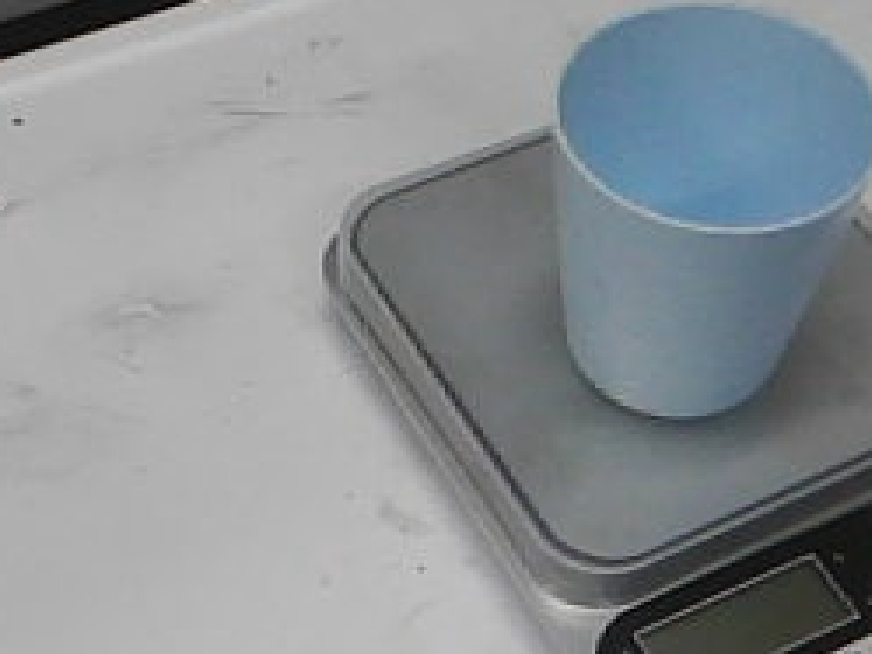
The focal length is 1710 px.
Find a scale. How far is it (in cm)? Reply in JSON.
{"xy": [779, 578], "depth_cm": 43.3}
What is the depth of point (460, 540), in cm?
46.4
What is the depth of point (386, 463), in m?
0.48
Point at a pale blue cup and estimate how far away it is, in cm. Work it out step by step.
Position in the image: (716, 127)
Edges: (719, 8), (719, 410)
Apparent size = 410 - 8 = 402 px
Physical size: about 9.8 cm
Distance = focal length * physical size / apparent size = 1710 * 9.8 / 402 = 41.7 cm
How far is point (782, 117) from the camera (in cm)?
42.0
